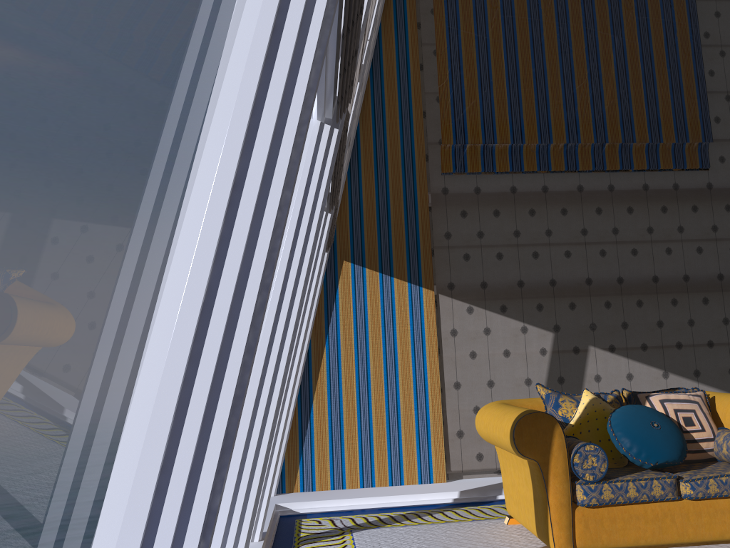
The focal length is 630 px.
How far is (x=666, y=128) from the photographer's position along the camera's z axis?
6079 mm

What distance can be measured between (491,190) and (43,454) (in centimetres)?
1771

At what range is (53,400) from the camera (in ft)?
62.5

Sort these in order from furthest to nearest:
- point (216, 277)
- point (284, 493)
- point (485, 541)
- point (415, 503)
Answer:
point (284, 493) > point (415, 503) > point (485, 541) > point (216, 277)

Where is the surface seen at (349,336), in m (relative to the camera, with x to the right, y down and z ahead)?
(-0.26, 0.50, 5.63)

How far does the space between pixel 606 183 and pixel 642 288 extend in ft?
3.50

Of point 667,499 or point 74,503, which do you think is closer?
point 667,499

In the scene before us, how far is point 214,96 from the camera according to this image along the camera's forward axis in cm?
333

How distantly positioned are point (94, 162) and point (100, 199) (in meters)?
1.36

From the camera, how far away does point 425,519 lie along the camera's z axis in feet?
15.1

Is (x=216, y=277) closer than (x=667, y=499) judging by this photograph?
Yes

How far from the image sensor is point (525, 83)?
600 centimetres

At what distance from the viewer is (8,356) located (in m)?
19.0

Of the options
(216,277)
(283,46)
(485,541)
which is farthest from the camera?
(485,541)

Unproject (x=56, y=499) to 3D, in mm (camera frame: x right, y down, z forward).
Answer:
(-9328, 6324, 18328)

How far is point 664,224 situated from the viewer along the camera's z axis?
6.11 metres

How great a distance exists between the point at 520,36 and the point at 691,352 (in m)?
3.41

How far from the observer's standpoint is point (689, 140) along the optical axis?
6.08 metres

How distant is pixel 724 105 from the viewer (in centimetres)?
634

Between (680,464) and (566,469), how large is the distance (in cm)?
97

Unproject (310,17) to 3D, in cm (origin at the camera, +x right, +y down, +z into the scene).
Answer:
(-13, -50, 119)

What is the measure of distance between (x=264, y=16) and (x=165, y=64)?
76.9 feet
